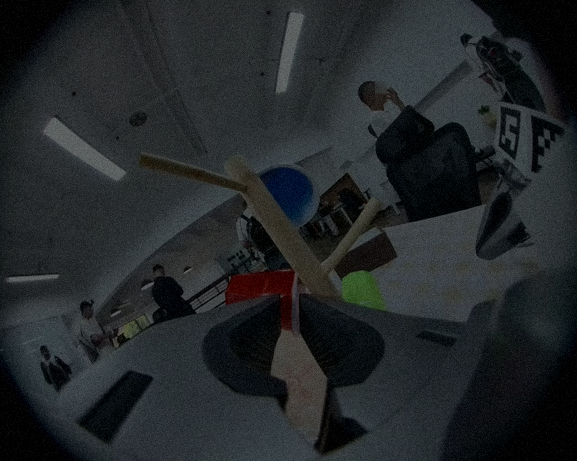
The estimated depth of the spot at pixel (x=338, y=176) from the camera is 12 feet.
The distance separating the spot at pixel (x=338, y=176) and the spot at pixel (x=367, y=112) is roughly 6 feet.
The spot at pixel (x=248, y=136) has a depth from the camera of 9 feet.
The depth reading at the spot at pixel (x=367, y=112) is 7 feet.
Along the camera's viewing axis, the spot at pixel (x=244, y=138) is 9 feet out.
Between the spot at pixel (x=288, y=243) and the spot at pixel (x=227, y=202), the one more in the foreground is the spot at pixel (x=288, y=243).
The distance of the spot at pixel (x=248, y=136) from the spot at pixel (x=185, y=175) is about 12 feet.
